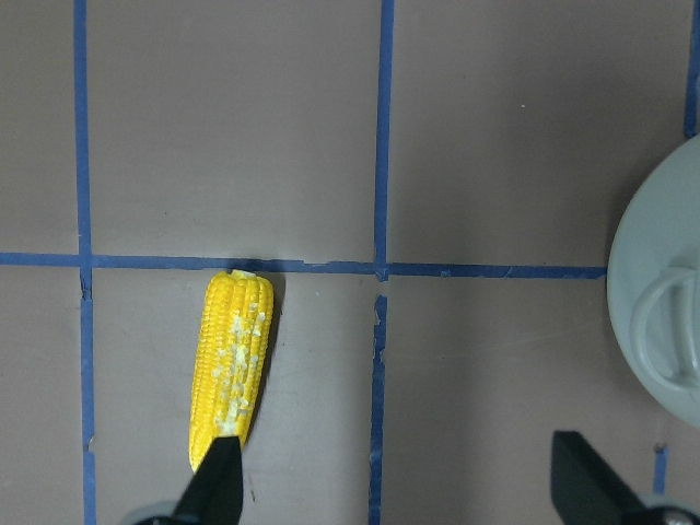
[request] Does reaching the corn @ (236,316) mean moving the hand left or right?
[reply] left
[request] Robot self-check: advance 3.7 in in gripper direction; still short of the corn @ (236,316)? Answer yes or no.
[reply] yes
